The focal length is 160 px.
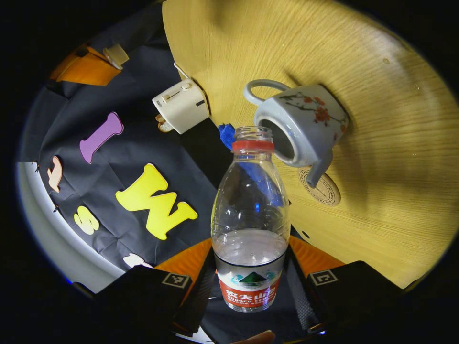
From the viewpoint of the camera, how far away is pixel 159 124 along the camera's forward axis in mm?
567

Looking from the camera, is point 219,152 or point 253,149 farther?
point 219,152

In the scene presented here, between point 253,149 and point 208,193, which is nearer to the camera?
point 253,149

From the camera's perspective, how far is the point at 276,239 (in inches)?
3.52

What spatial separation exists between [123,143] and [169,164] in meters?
0.283

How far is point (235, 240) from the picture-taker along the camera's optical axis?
0.090m

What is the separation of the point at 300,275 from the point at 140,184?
0.749 metres

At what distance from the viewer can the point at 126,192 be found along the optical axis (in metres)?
0.638

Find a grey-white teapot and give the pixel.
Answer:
(301,124)

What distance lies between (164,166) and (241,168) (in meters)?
0.619

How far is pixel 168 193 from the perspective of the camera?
657 mm

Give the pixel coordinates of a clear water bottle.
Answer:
(250, 205)

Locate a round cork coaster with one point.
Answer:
(326,190)

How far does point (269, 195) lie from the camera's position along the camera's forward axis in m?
0.091

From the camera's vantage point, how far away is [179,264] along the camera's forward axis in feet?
0.279

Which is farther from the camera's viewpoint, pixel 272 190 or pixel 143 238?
pixel 143 238

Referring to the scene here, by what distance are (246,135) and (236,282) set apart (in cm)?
12.2

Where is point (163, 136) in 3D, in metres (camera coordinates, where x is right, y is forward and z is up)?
(-0.302, 0.621, 0.179)

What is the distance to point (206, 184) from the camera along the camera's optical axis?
2.170 ft

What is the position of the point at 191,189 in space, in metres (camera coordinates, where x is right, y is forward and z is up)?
(-0.172, 0.663, -0.090)
